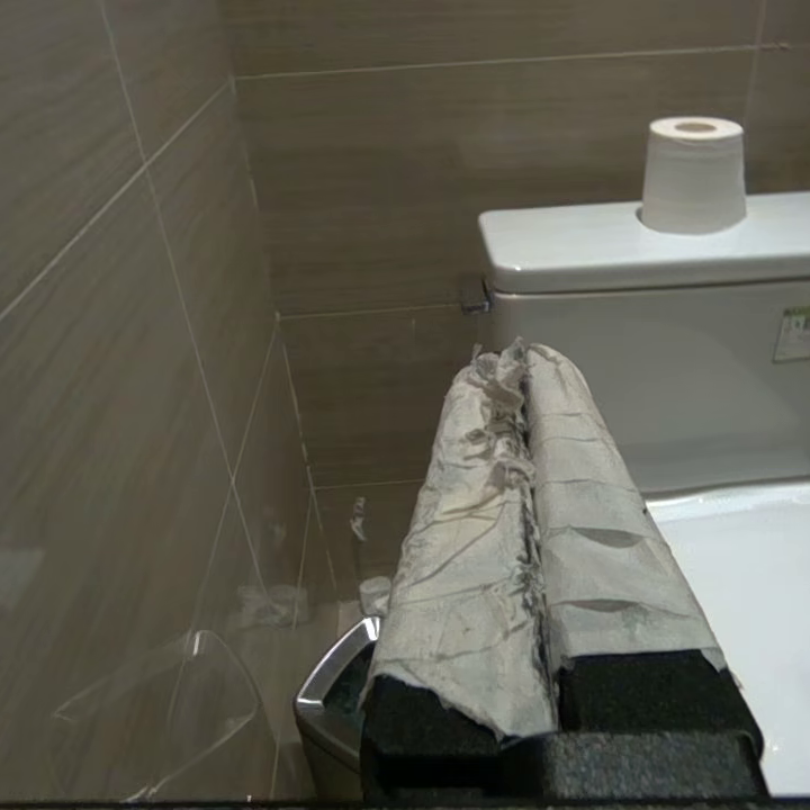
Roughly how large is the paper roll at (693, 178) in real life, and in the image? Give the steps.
Real span ≈ 12.7 cm
Edge pixels: (693, 117), (693, 233)
Apparent span = 233 - 117 = 116 px
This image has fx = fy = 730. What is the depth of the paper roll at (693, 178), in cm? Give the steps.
Depth = focal length * real span / apparent span = 730 * 12.7 / 116 = 79.9 cm
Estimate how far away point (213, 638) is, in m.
0.67
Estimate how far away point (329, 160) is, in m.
1.01
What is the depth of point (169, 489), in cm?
60.3
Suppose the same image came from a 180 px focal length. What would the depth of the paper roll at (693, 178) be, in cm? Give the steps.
Depth = focal length * real span / apparent span = 180 * 12.7 / 116 = 19.7 cm
